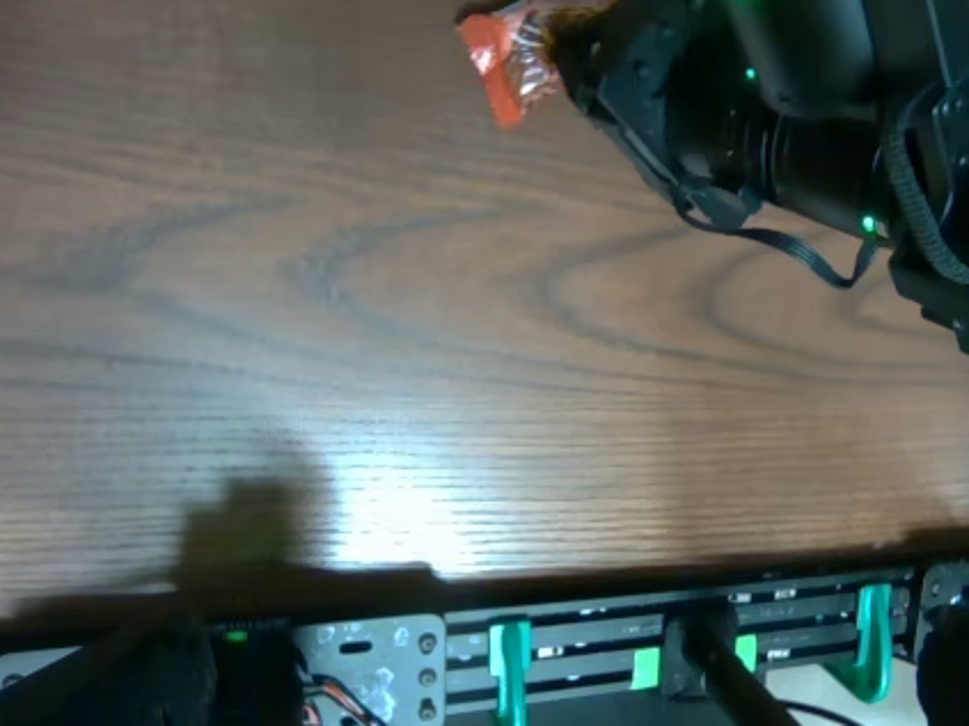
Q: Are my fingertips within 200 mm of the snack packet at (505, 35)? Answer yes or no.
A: No
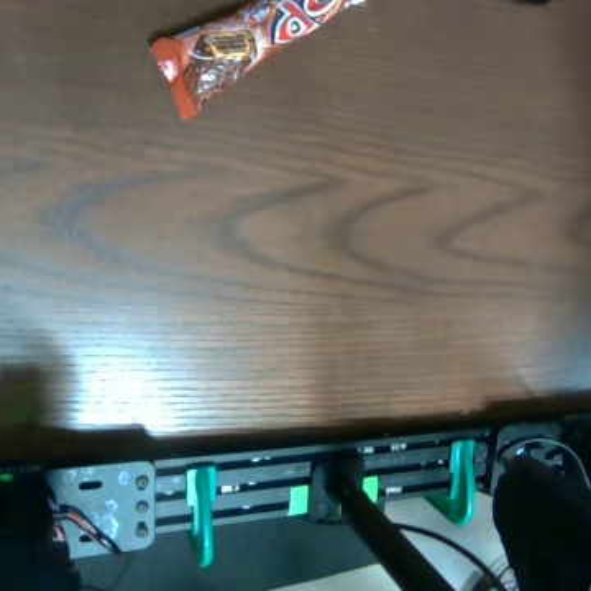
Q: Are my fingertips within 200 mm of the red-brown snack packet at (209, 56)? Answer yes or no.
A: No
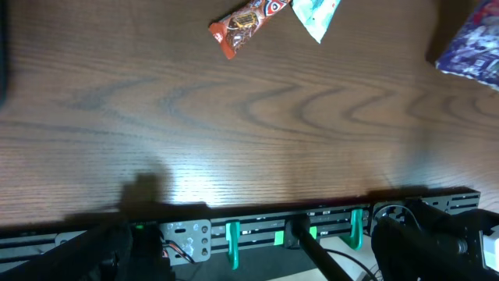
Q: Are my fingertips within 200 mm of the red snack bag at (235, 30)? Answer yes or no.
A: No
